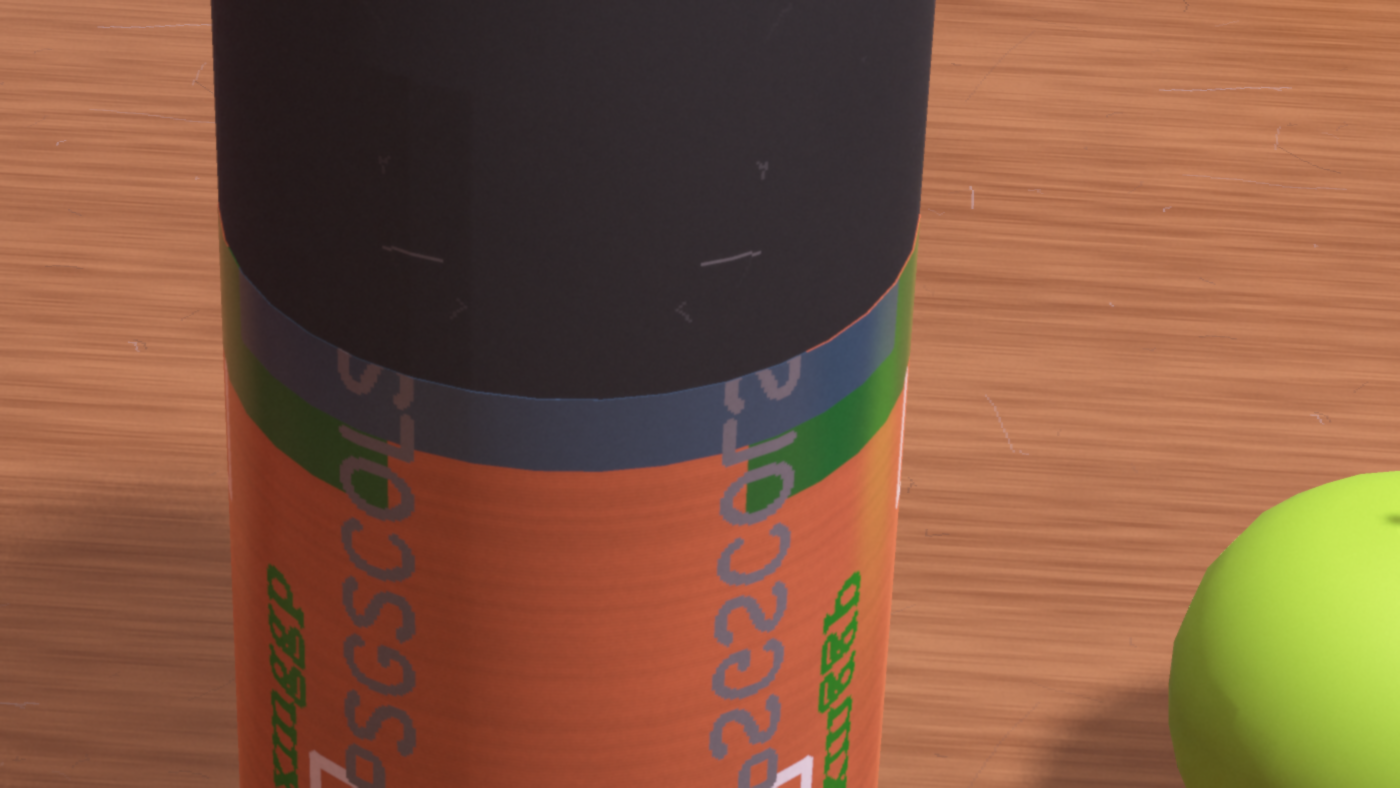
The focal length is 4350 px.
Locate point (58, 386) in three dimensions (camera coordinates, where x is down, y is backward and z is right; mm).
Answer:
(-1, -695, -103)

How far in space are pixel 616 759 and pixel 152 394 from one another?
240 millimetres

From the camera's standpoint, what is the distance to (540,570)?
1.491ft

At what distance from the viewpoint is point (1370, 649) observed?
56.7 centimetres

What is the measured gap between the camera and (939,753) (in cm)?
62.9

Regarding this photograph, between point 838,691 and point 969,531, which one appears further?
point 969,531

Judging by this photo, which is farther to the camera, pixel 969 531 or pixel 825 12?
pixel 969 531

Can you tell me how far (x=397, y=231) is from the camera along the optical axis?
0.434 metres

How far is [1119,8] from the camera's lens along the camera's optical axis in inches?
31.57

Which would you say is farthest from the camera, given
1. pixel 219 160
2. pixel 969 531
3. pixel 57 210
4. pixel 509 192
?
pixel 57 210

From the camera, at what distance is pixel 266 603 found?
1.576 ft

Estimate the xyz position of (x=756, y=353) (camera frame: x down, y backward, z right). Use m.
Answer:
(-0.004, -0.445, 0.006)

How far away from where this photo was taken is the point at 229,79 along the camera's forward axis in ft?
1.466

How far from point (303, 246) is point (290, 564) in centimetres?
4.4

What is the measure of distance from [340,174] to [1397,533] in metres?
0.197

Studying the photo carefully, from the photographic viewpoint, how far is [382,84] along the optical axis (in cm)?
42.5

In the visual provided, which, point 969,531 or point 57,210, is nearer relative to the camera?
point 969,531

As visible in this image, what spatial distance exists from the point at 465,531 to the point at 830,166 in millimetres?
55

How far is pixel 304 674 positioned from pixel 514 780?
0.027m

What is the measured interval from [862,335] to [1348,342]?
27.5cm

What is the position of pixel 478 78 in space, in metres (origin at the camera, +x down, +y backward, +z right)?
(-0.031, -0.421, -0.021)

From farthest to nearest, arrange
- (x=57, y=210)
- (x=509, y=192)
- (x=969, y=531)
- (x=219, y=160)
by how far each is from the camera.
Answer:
(x=57, y=210) > (x=969, y=531) > (x=219, y=160) > (x=509, y=192)

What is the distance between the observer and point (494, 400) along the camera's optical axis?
44.2 cm
